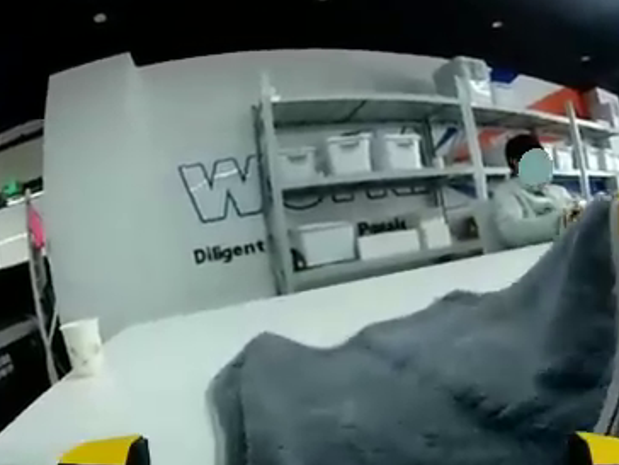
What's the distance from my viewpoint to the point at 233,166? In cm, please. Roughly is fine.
About 270 centimetres from the camera.
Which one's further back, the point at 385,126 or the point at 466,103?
I'd go with the point at 385,126.
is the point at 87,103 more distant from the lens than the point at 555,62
no
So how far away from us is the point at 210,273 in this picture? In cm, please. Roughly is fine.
Maybe 259 centimetres.
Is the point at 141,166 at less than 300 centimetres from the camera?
yes
